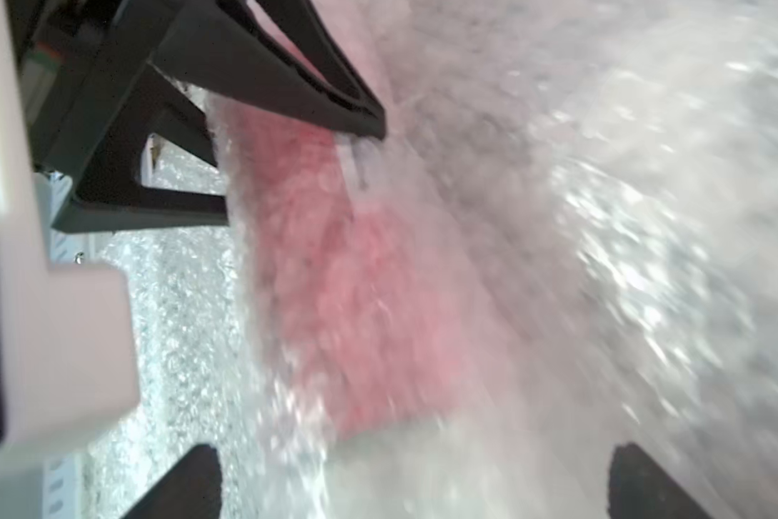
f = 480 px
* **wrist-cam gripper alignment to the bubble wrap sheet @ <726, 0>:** Right 9.2 cm, then up 7.3 cm.
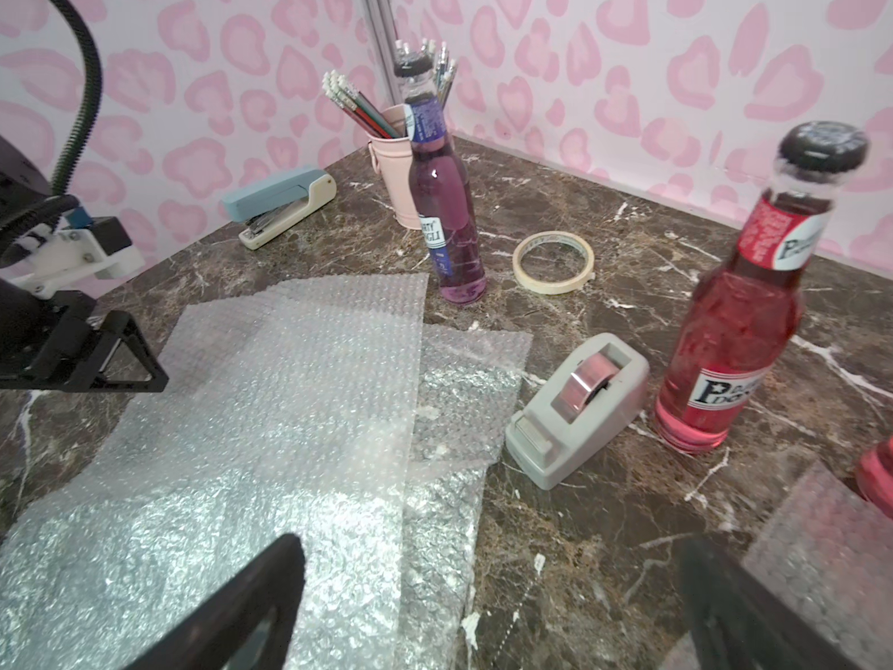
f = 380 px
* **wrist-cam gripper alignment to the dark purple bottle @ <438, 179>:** Left 4.6 cm, then up 5.5 cm.
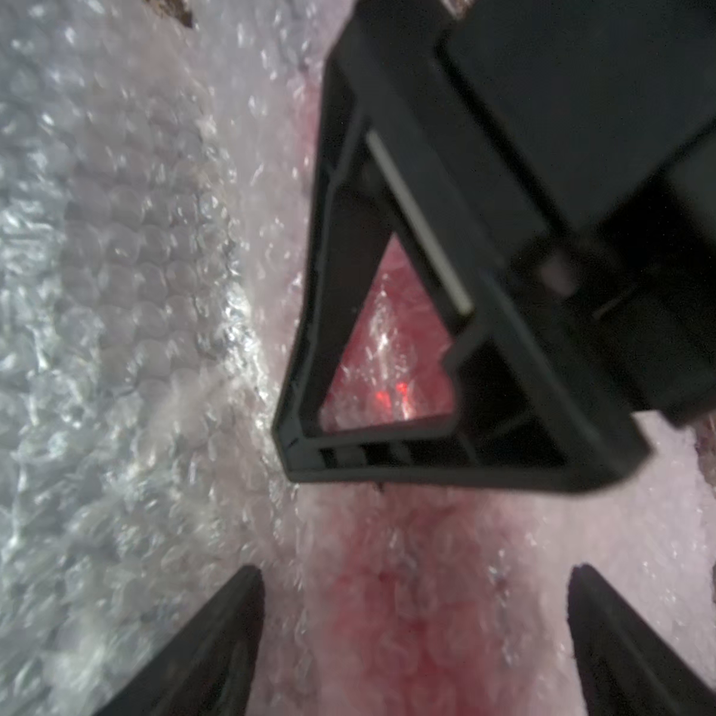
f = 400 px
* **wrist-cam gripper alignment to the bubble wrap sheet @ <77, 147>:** Left 10.2 cm, then up 8.7 cm.
